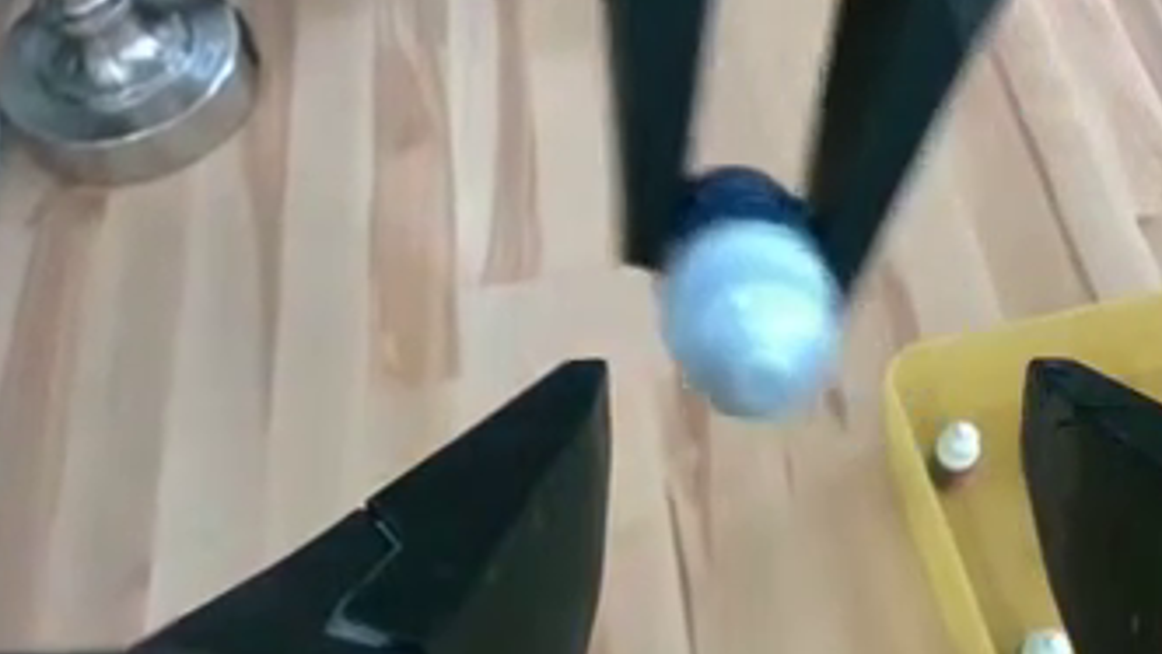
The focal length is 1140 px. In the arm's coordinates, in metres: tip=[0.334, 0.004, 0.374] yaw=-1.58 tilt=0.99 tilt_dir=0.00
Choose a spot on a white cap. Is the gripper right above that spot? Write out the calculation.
White cap: pixel (747, 306)
Going straight down, the gripper lands at: (840, 419)
Gap right in the image ≈ -0.009 m
Gap up in the image ≈ 0.009 m
Image right, in the arm's axes = (cos(yaw), sin(yaw)) = (cos(-1.58), sin(-1.58)) = (-0.009, -1.000)
Image up, in the arm's axes = (-sin(yaw), cos(yaw)) = (1.000, -0.009)
Move = gap right × image right + gap up × image up = -0.009 × (-0.009, -1.000) + 0.009 × (1.000, -0.009) = (0.009, 0.009) m
Goal = tip + move = (0.334, 0.004) + (0.009, 0.009) = (0.343, 0.013) m
Distance to move = √(0.009² + 0.009²) = 0.013 m
Lined up (within 0.02 m)? 0.013 < 0.02, so yes
